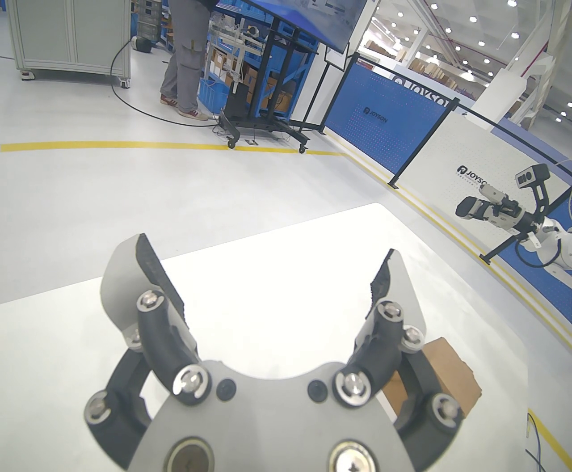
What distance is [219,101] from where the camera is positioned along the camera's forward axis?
8.000 ft

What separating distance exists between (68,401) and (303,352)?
0.820 ft

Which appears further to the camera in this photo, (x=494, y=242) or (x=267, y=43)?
(x=494, y=242)

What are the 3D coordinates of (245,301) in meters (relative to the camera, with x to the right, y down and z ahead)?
(-0.040, 0.088, 0.305)

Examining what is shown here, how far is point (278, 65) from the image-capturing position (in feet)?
7.284

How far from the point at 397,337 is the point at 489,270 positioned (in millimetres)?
3213

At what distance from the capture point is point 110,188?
1.153 m

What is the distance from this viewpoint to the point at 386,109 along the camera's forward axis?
278.2cm

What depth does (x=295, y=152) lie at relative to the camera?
2.532 metres

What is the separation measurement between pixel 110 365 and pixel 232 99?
2.413 meters

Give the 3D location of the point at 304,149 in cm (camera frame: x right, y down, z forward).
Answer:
(38.2, -109.9, 257.2)

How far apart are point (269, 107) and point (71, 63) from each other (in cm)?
199.0

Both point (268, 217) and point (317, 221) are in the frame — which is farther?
point (268, 217)

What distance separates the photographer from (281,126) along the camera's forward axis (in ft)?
8.295

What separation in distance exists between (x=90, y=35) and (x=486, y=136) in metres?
4.045

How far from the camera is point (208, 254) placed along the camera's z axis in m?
0.335

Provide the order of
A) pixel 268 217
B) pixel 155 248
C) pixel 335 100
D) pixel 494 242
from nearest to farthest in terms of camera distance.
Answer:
1. pixel 155 248
2. pixel 268 217
3. pixel 494 242
4. pixel 335 100

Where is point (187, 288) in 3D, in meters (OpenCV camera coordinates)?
(-0.114, 0.065, 0.284)

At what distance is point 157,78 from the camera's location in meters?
2.770

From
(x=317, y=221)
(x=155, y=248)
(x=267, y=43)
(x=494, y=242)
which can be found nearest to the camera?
(x=317, y=221)

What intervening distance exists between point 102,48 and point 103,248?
7.616 ft

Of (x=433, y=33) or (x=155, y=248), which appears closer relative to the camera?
(x=155, y=248)

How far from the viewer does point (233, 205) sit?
4.691 feet
